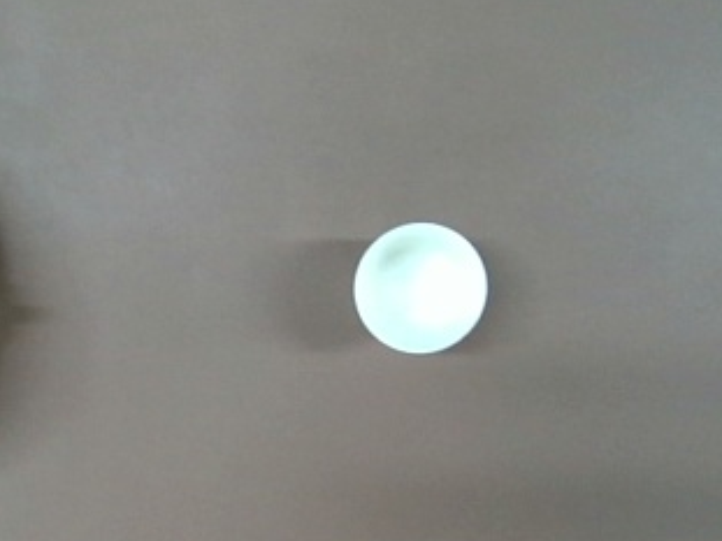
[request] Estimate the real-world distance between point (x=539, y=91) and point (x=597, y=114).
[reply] 4.1 centimeters.
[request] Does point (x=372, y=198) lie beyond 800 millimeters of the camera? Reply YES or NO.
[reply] NO.
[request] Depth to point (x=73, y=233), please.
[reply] 61.5 centimeters.
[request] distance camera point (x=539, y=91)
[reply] 63.3 centimeters.
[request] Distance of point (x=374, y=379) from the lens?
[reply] 63.1 centimeters.
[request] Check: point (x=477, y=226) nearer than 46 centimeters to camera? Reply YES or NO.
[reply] NO.
